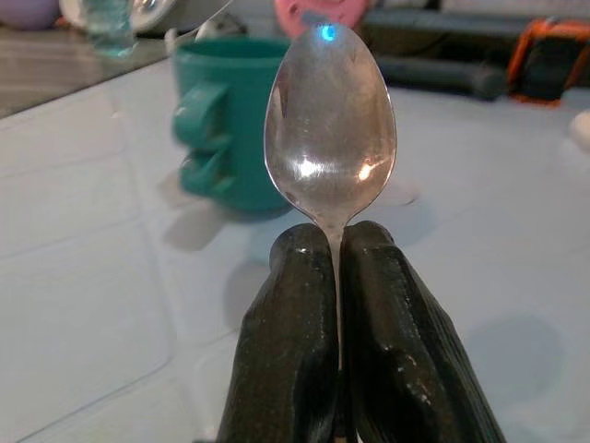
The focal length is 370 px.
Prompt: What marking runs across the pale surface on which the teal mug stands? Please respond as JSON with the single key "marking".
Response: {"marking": "faint lines"}

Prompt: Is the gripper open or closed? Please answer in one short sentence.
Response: The gripper is closed around a thin metal handle.

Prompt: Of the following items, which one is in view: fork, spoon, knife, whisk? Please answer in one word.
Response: Spoon

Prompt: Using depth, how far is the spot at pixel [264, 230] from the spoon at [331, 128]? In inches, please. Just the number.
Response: 3.8

